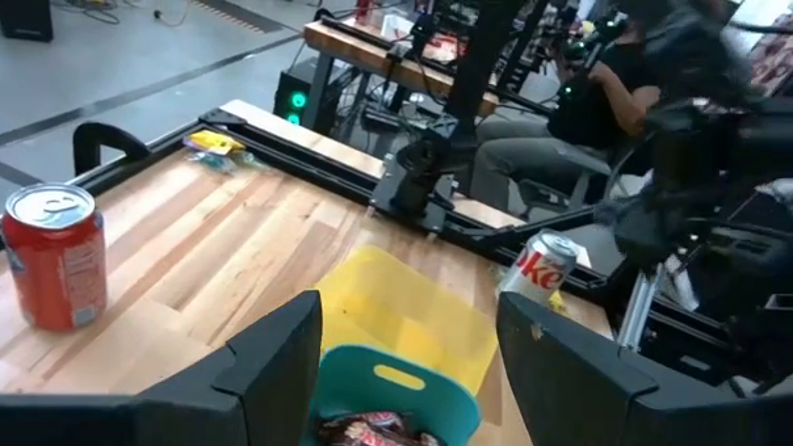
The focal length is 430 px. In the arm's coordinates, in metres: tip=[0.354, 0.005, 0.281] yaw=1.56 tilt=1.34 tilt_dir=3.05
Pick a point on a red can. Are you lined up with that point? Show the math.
Red can: pixel (53, 223)
Spot straight below the gripper: below the picture
Error right in the picture ≈ -0.212 m
Error up in the picture ≈ 0.187 m
Picture right, in the arm's axes = (cos(yaw), sin(yaw)) = (cos(1.56), sin(1.56)) = (0.011, 1.000)
Picture up, in the arm's axes = (-sin(yaw), cos(yaw)) = (-1.000, 0.011)
Move = error right × picture right + error up × picture up = -0.212 × (0.011, 1.000) + 0.187 × (-1.000, 0.011) = (-0.189, -0.210) m
New position = tip + move = (0.354, 0.005) + (-0.189, -0.210) = (0.165, -0.205) m
Distance to move = √((-0.189)² + (-0.210)²) = 0.283 m
Lined up (within 0.02 m)? 0.283 ≥ 0.02, so no
